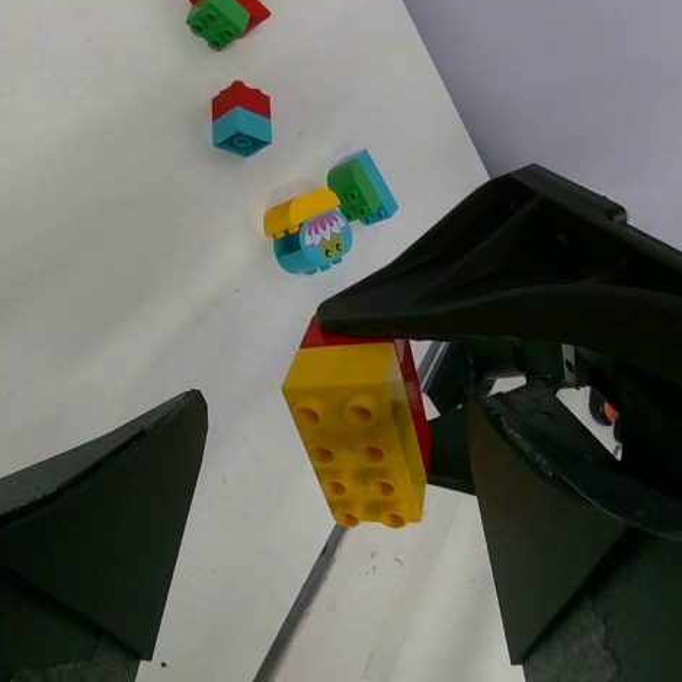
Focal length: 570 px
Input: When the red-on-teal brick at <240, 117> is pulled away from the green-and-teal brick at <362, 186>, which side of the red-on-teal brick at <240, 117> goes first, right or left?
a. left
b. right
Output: a
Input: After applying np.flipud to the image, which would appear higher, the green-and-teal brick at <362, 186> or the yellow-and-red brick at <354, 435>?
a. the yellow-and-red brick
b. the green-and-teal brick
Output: a
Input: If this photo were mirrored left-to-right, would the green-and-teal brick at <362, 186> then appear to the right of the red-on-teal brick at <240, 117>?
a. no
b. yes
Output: a
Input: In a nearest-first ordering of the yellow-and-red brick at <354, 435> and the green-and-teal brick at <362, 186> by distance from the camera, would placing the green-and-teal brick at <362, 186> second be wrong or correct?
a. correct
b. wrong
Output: a
